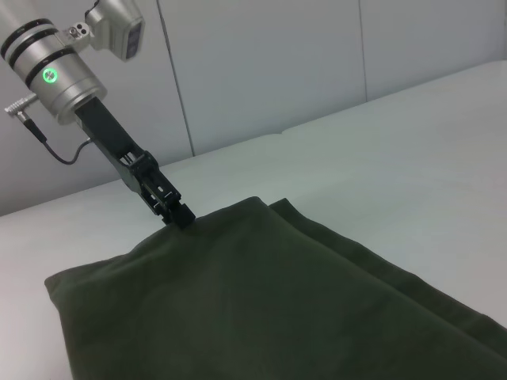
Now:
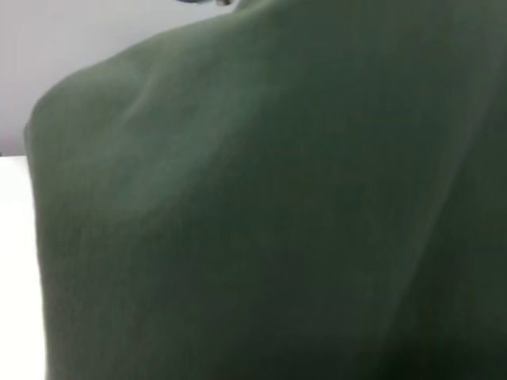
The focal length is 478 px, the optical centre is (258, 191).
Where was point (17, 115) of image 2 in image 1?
out of view
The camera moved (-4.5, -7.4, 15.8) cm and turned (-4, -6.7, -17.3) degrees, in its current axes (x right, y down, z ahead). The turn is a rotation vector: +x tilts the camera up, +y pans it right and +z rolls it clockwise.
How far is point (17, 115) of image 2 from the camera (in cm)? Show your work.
Same point in image 1: out of view, so can't triangulate
Depth ≈ 58.1 cm
